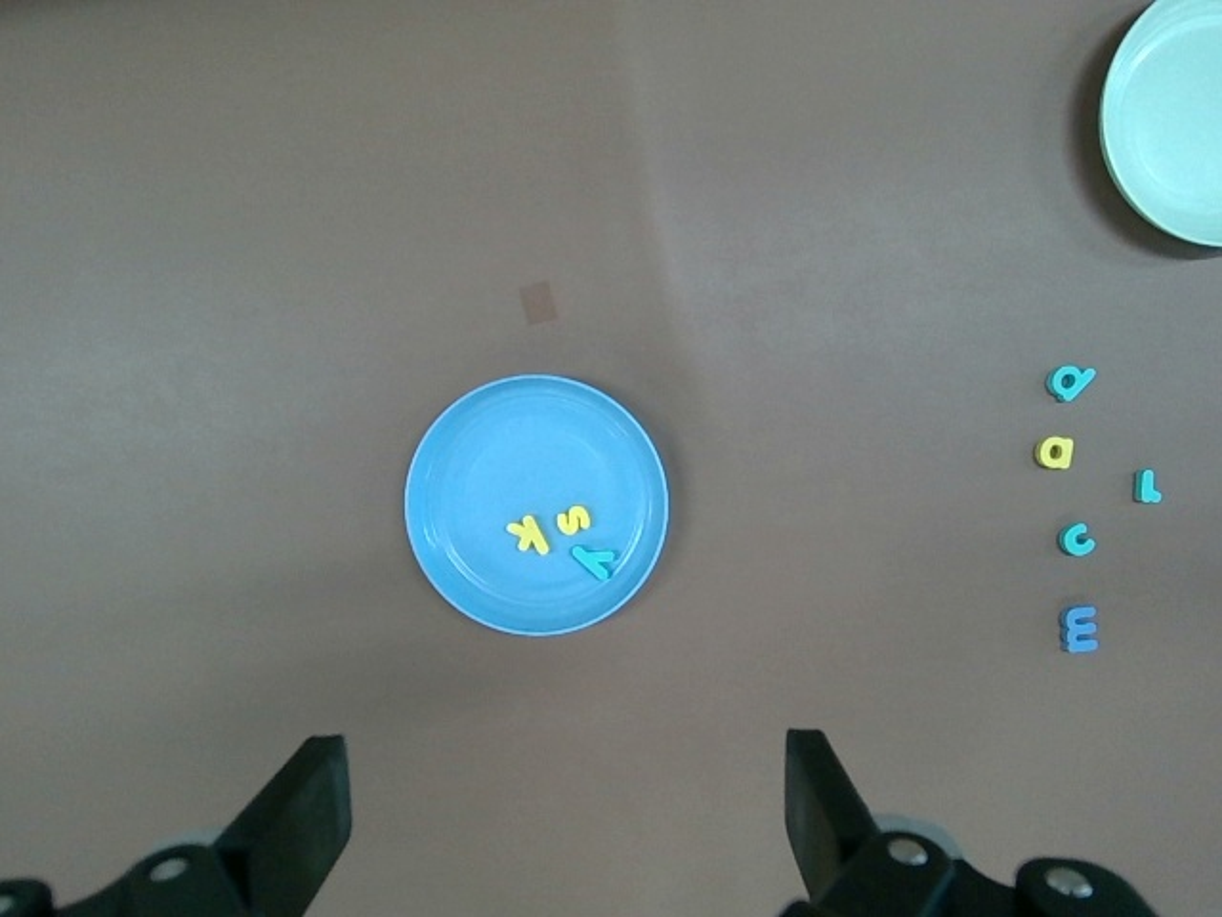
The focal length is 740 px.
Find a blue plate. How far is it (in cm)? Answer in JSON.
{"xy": [541, 447], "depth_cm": 56.9}
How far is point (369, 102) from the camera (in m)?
0.550
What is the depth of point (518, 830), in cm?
60.2
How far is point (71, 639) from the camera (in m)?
0.586
